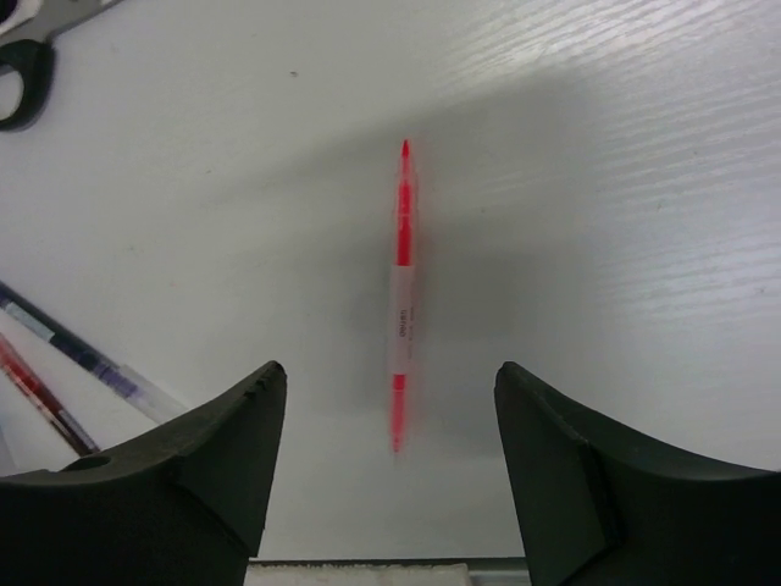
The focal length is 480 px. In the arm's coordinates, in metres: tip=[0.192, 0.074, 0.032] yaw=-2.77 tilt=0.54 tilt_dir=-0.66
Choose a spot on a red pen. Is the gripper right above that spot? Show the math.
Red pen: pixel (403, 271)
Going straight down, the gripper lands at: (427, 308)
Gap right in the image ≈ -0.009 m
Gap up in the image ≈ 0.016 m
Image right, in the arm's axes = (cos(yaw), sin(yaw)) = (cos(-2.77), sin(-2.77)) = (-0.932, -0.363)
Image up, in the arm's axes = (-sin(yaw), cos(yaw)) = (0.363, -0.932)
Move = gap right · image right + gap up · image up = -0.009 · (-0.932, -0.363) + 0.016 · (0.363, -0.932) = (0.014, -0.012) m
New position = tip + move = (0.192, 0.074) + (0.014, -0.012) = (0.206, 0.062) m
Distance to move = √(0.014² + (-0.012)²) = 0.018 m
Lined up (within 0.02 m)? 0.018 < 0.02, so yes
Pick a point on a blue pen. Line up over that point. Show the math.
Blue pen: pixel (155, 403)
Going straight down, the gripper lands at: (427, 308)
Gap right in the image ≈ -0.148 m
Gap up in the image ≈ -0.070 m
Image right, in the arm's axes = (cos(yaw), sin(yaw)) = (cos(-2.77), sin(-2.77)) = (-0.932, -0.363)
Image up, in the arm's axes = (-sin(yaw), cos(yaw)) = (0.363, -0.932)
Move = gap right · image right + gap up · image up = -0.148 · (-0.932, -0.363) + (-0.070) · (0.363, -0.932) = (0.113, 0.119) m
New position = tip + move = (0.192, 0.074) + (0.113, 0.119) = (0.305, 0.193) m
Distance to move = √(0.113² + 0.119²) = 0.164 m
Lined up before moving (within 0.02 m)? 0.164 ≥ 0.02, so no
